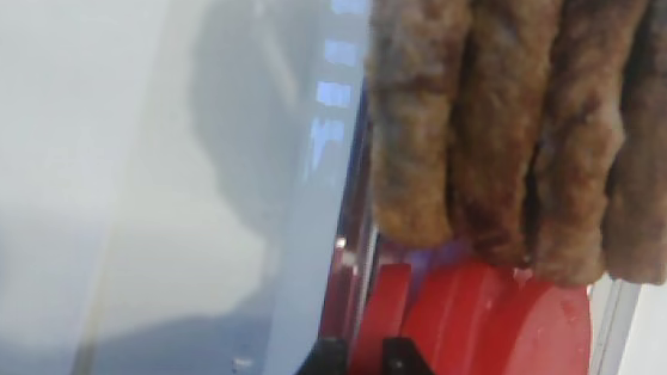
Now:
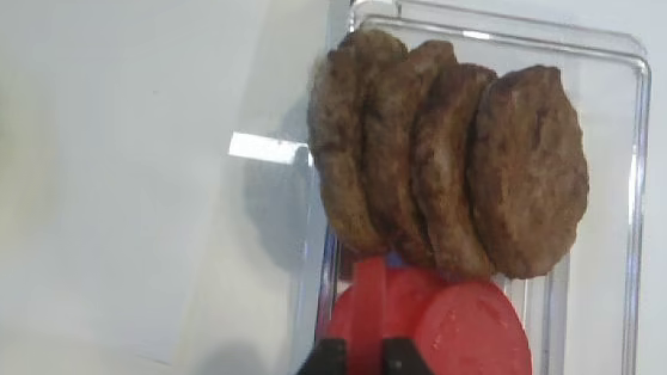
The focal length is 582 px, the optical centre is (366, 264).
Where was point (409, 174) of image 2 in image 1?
[537, 137]
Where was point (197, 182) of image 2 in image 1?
[105, 74]
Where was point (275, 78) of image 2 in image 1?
out of view
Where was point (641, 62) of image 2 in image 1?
out of view
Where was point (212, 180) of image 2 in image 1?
[133, 73]
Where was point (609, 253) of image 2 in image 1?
out of view
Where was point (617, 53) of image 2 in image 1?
out of view
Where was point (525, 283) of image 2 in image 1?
hidden
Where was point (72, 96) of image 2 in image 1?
out of view
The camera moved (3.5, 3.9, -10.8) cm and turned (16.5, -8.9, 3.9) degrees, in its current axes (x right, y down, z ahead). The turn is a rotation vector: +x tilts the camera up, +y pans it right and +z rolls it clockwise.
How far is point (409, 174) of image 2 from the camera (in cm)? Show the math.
In image 1: (537, 137)
Lens distortion: small
With the camera's turn undone = (537, 137) rotated by (-16.5, 8.9, -3.9) degrees = (632, 290)
Shift in x = 632 - 409 = 223 px
Pixels from centre = 632 - 366 = 266 px
Depth = (focal length · move right - pixels from centre · move ahead) / shift = (582 · 3.5 - 266 · (-10.8)) / 223 = (2037 - (-2872.8)) / 223 = 4909.8 / 223 = 22.0 cm
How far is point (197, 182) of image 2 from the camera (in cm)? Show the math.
In image 1: (105, 74)
Lens distortion: small
With the camera's turn undone = (105, 74) rotated by (-16.5, 8.9, -3.9) degrees = (211, 267)
Shift in y = 267 - 182 = 85 px
Pixels from centre = 267 - 264 = 3 px
Depth = (focal length · move down - pixels from centre · move ahead) / shift = (582 · 3.9 - 3 · (-10.8)) / 85 = (2269.8 - (-32.4)) / 85 = 2302.2 / 85 = 27.1 cm
